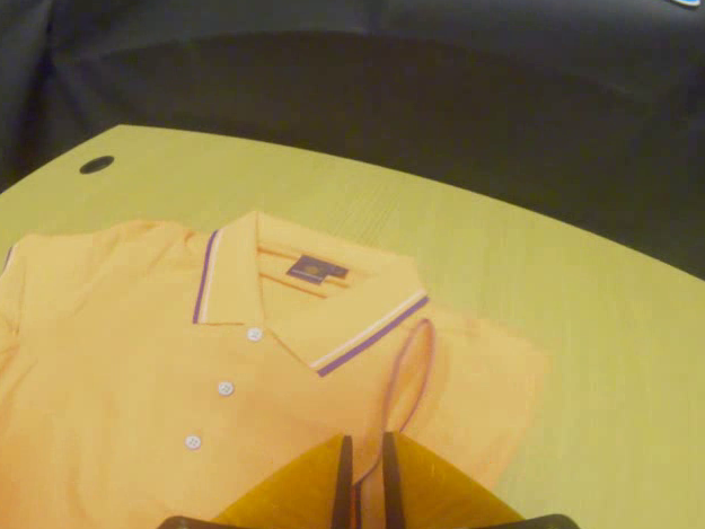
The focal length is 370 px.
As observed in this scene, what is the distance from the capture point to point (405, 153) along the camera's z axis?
1.404 feet

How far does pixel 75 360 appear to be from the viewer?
0.601 feet

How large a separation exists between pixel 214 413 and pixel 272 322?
0.08 meters

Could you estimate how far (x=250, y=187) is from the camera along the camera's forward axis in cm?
38.2

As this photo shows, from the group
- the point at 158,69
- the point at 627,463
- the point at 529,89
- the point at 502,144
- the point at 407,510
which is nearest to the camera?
the point at 407,510

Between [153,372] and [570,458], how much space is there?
26.6 cm

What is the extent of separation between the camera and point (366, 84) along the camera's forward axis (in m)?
0.38

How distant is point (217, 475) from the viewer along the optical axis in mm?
147

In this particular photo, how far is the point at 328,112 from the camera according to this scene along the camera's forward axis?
42.6 centimetres

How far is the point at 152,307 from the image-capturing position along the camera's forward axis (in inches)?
8.84

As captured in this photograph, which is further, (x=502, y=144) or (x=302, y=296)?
(x=502, y=144)

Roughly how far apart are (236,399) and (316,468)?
0.10 metres

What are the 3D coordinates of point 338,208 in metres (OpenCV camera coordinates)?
(-0.014, -0.065, 0.362)

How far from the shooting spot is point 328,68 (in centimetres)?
38.5

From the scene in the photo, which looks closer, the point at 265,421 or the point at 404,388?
the point at 265,421

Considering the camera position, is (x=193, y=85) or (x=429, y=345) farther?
(x=193, y=85)

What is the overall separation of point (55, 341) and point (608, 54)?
58.5 cm

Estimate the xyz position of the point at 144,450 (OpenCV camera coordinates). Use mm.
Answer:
(-116, 114, 150)

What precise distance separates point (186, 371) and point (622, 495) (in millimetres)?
294

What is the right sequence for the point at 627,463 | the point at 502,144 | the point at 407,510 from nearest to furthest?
the point at 407,510
the point at 627,463
the point at 502,144

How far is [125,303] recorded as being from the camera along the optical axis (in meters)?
0.22

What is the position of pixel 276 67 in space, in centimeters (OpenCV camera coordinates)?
(-10.1, -29.8, 40.6)

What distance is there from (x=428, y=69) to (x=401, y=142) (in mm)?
111
